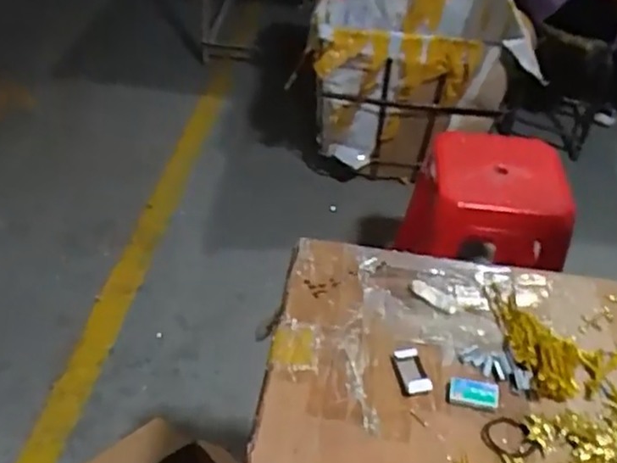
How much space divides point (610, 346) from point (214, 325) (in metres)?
1.39

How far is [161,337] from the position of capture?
5.864 feet

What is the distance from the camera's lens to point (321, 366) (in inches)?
31.43

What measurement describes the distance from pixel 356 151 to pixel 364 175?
0.11 metres

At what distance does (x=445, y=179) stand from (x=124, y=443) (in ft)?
2.85

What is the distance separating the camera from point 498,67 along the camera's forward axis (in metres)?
1.94

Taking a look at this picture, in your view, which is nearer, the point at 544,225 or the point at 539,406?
the point at 539,406

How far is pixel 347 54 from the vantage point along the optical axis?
1.96 metres

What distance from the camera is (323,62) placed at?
193.9 cm

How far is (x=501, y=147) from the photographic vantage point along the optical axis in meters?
1.55

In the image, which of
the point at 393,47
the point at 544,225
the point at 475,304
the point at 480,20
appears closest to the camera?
the point at 475,304

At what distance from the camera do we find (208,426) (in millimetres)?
1552

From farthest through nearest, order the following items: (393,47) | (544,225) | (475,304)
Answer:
(393,47) → (544,225) → (475,304)

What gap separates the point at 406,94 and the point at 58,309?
1.17 metres

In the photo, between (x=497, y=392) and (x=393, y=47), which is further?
(x=393, y=47)

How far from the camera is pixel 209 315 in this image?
2067 millimetres

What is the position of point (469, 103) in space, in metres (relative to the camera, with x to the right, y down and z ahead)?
(0.492, -0.391, 2.070)

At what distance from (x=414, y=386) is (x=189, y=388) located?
1011mm

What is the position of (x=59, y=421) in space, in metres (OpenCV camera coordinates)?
(-0.592, 0.453, 1.623)

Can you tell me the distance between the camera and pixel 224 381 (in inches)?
65.76

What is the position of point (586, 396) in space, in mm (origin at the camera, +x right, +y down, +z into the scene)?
(315, 187, 767)

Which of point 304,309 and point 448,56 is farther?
point 448,56

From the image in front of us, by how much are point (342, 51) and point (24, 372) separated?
1190 mm
